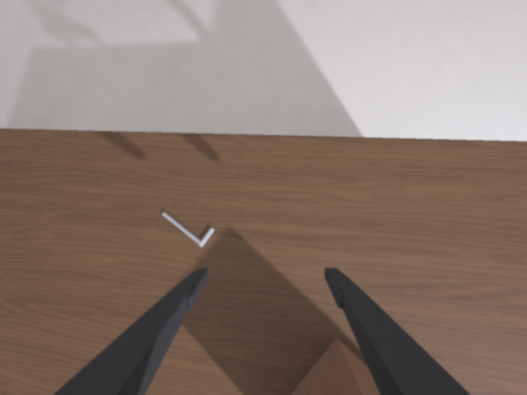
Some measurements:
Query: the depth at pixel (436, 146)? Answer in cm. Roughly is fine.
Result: roughly 22 cm
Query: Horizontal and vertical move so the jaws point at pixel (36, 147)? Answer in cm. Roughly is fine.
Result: 32 cm to the left, 9 cm up
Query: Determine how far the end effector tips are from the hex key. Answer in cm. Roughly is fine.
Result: roughly 13 cm
